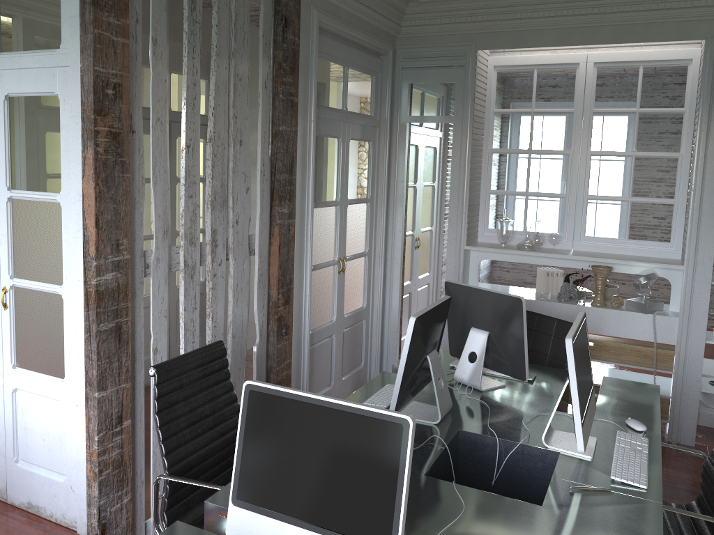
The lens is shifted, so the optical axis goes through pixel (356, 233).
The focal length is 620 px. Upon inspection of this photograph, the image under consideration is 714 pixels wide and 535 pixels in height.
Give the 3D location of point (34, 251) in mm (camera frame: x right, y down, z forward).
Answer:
(-1535, 86, 2938)

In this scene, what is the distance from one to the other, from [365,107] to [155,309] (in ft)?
7.88

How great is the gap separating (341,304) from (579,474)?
2.42 m

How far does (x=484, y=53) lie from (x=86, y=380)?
3645 mm

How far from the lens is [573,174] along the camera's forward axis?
463cm

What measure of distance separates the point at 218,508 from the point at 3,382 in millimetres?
1797

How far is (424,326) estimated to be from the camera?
2.49 metres

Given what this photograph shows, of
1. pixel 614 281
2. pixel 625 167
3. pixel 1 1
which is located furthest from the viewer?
pixel 614 281

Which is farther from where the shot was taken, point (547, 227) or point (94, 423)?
point (547, 227)

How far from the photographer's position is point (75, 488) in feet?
9.62

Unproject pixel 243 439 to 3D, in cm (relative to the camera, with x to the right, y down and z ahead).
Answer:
(-30, 55, 163)

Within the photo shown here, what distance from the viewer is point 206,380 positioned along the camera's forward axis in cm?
254

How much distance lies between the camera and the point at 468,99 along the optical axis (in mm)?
4576

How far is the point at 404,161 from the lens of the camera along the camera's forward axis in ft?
15.9

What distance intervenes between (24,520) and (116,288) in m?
1.49

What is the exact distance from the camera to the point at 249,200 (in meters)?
3.31

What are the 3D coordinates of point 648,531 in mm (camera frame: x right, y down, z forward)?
(875, 899, 1856)

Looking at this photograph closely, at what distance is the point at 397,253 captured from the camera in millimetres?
4944

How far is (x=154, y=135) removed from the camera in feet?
8.67

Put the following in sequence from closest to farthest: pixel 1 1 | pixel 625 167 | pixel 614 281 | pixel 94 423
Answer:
pixel 94 423
pixel 1 1
pixel 625 167
pixel 614 281

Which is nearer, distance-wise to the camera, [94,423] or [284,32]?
[94,423]

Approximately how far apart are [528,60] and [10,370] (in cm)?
398

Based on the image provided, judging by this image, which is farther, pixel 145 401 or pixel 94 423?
pixel 145 401
